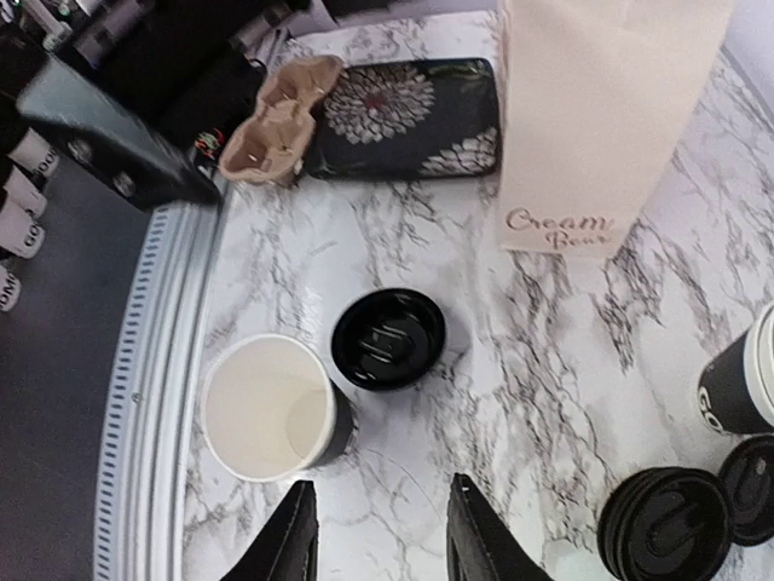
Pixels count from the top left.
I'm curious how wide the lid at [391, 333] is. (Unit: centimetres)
Somewhere near 9 centimetres.
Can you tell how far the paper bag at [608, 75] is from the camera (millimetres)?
Approximately 174 millimetres.
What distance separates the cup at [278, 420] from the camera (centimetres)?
Depth: 33 centimetres.
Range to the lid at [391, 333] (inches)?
Its depth is about 13 inches.
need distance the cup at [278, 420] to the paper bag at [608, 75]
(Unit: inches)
It's about 13 inches.
